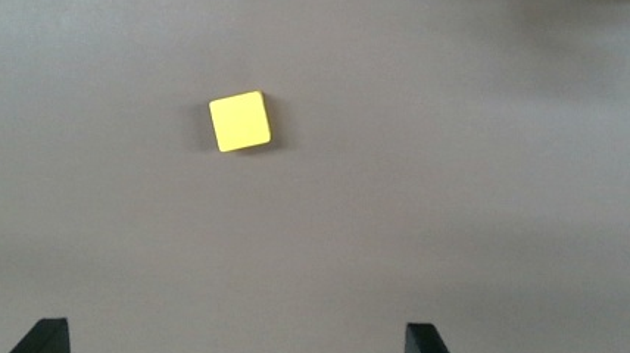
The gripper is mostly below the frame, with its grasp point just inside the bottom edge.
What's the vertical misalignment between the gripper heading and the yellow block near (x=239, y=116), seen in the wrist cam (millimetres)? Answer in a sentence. To bring the jaws onto the yellow block near (x=239, y=116) vertically in the wrist view, the gripper should travel 28 millimeters up.
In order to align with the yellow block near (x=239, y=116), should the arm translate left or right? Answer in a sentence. Compared with the jaws, the yellow block near (x=239, y=116) is off to the left.
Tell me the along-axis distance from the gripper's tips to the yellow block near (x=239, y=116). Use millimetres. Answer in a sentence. Counting only the direction the gripper points, the yellow block near (x=239, y=116) is ahead of the jaw tips by 382 millimeters.
